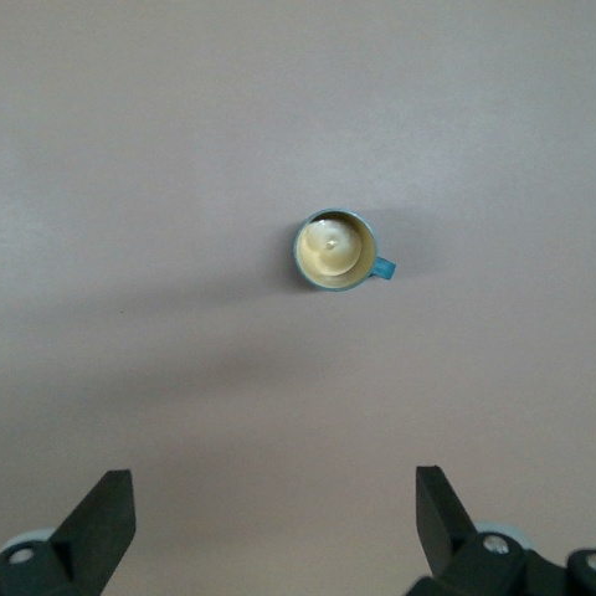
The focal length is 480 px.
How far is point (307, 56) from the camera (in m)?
0.527
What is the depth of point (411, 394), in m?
0.597
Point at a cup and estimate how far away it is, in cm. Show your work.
Pixel: (337, 257)
Opposite edges: (294, 259), (375, 239)
Span in pixels = sqrt((375 - 294)^2 + (259 - 239)^2) = 83 px
Actual span ≈ 9.4 cm
Distance = focal length * actual span / span in pixels = 480 * 9.4 / 83 = 54.4 cm
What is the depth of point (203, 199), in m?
0.555
